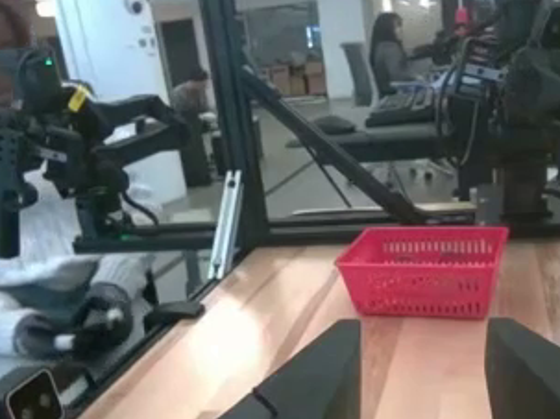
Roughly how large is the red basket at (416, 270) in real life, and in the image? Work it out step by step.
Real size ≈ 14.2 cm
Edge pixels: (340, 273), (496, 273)
Size in the image = 496 - 340 = 156 px
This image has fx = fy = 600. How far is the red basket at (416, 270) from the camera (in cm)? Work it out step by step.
Depth = focal length × real size / size in the image = 600 × 14.2 / 156 = 54.6 cm
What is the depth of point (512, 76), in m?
0.551
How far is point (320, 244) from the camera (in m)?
0.802
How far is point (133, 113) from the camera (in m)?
0.722
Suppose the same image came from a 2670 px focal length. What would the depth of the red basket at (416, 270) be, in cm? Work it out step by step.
Depth = focal length × real size / size in the image = 2670 × 14.2 / 156 = 243.0 cm
